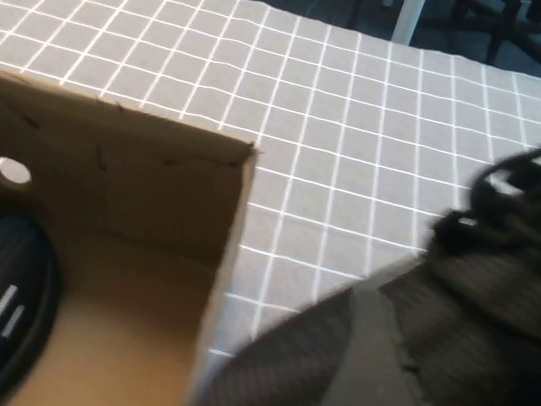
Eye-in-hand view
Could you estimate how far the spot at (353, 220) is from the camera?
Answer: about 20.7 inches
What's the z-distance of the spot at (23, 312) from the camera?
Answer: about 14.3 inches
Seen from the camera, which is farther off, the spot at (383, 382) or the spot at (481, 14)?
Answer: the spot at (481, 14)
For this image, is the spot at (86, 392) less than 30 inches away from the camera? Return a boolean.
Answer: true
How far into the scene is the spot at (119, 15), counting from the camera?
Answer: about 26.9 inches
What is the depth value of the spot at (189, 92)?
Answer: about 24.0 inches
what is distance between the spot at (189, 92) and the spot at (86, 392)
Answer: about 12.9 inches
